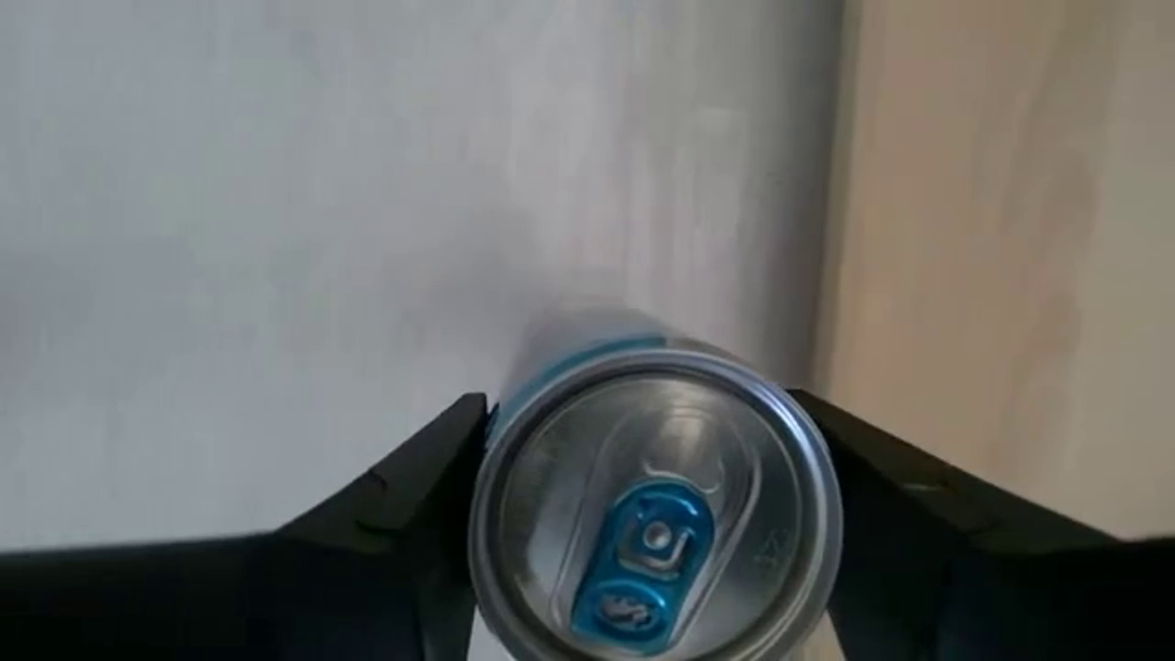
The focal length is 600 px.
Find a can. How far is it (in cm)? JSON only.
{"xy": [654, 520], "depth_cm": 8.0}
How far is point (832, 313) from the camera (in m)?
0.222
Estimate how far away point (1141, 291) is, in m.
0.234
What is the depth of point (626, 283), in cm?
25.1
